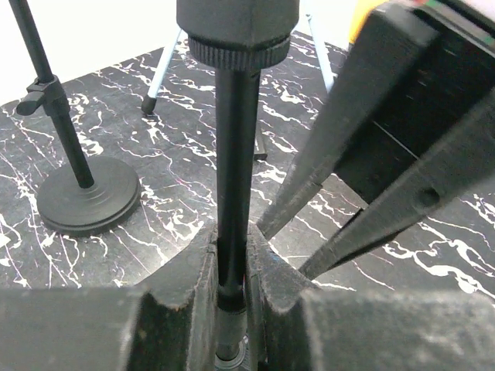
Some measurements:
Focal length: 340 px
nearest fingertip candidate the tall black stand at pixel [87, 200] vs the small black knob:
small black knob
